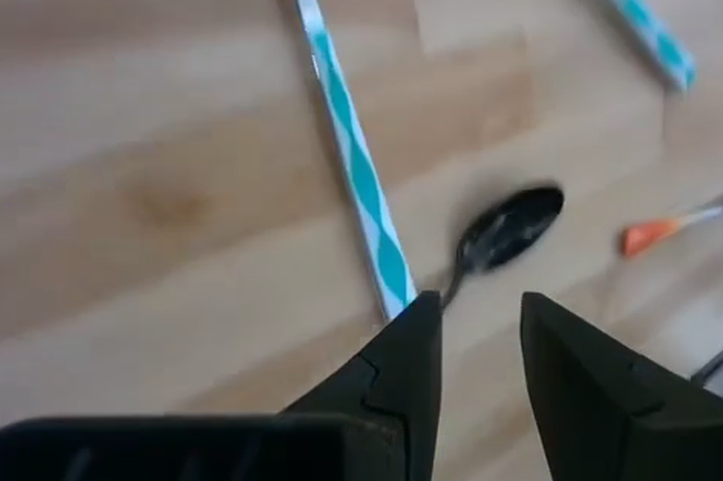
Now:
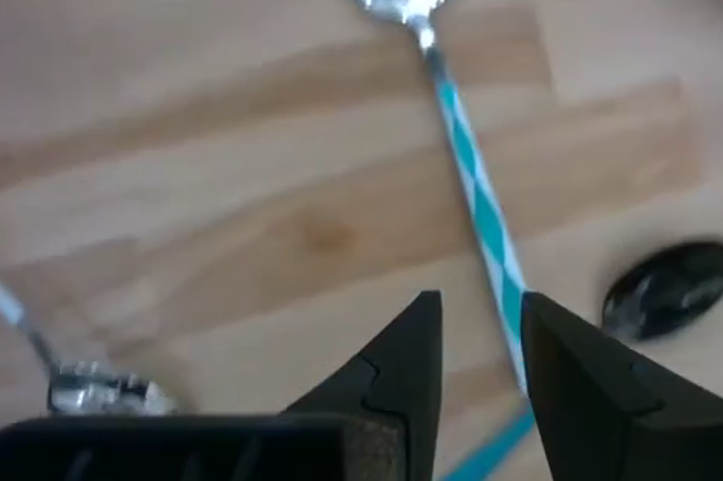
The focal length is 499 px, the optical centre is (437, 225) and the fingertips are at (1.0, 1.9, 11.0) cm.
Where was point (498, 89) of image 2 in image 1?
[367, 31]
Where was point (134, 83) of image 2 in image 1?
out of view
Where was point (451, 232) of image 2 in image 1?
[319, 190]
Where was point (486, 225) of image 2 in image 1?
[362, 184]
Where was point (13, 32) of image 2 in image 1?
out of view
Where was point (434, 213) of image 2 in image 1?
[301, 171]
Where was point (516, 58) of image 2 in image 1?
out of view
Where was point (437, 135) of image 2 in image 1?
[301, 80]
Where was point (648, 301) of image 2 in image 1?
[499, 238]
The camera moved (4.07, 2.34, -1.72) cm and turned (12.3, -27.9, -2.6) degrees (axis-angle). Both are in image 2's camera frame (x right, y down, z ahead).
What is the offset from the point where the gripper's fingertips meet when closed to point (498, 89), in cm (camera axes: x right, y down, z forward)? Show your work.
Match in image 1: (367, 31)
Lens distortion: small
With the camera's turn undone = (367, 31) rotated by (-12.3, 27.9, 2.6) degrees = (622, 144)
Disparity in x = 622 - 498 = 124 px
Pixels from centre = 622 - 437 = 185 px
Depth = (focal length * move right - pixels from centre * move ahead) / disparity = (499 * 4.07 - 185 * (-1.72)) / 124 = (2030.93 - (-318.2)) / 124 = 2349.13 / 124 = 18.9 cm
Right of the camera = (x - centre x) * depth / focal length = (498 - 437) * 18.9 / 499 = 2.3 cm
Down from the camera = (y - centre y) * depth / focal length = (89 - 225) * 18.9 / 499 = -5.2 cm
Offset = (right, down, depth) - fingertips = (2.3, -5.2, 18.9) - (1.0, 1.9, 11.0) = (1.3, -7.1, 7.9) cm
Is that point where the fingertips would close? no
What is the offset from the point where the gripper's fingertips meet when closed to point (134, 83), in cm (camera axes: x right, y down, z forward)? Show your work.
Match in image 1: out of view, so can't triangulate
Depth by eye: about 17.7 cm
Right of the camera: about -10.9 cm
Down from the camera: about -5.1 cm
Offset = (right, down, depth) - fingertips = (-10.9, -5.1, 17.7) - (1.0, 1.9, 11.0) = (-11.9, -7.0, 6.7) cm
Is that point where the fingertips would close? no
